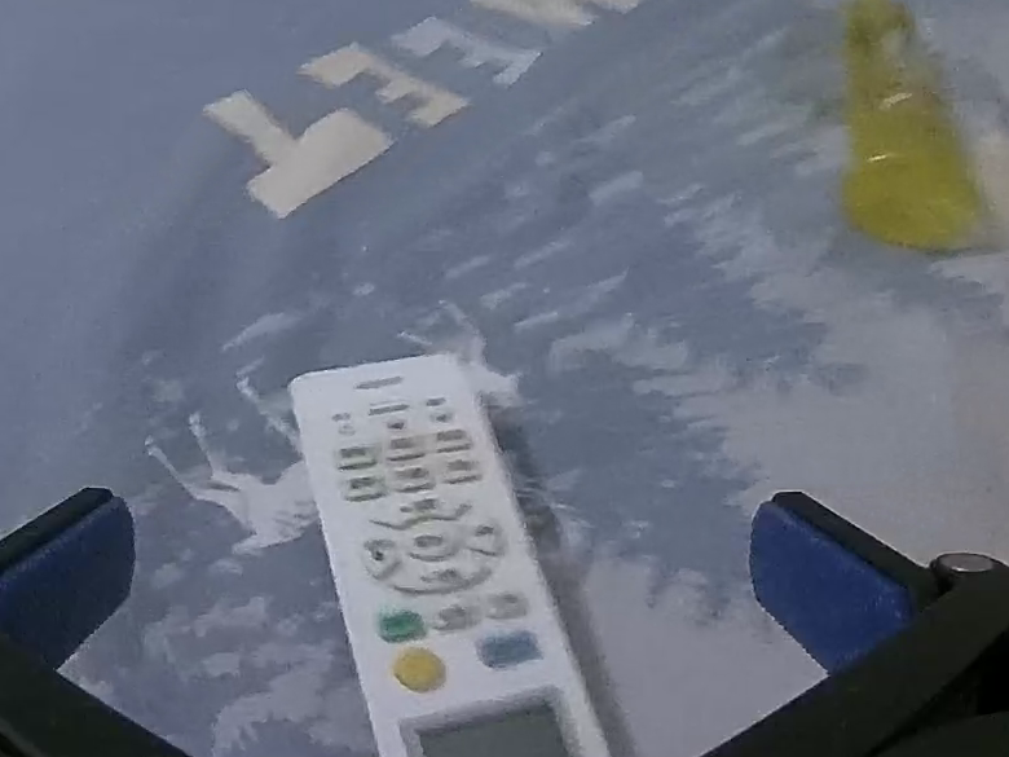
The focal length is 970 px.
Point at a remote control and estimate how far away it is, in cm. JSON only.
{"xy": [467, 670], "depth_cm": 18.5}
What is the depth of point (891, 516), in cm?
22.4
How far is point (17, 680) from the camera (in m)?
0.071
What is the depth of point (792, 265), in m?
0.295
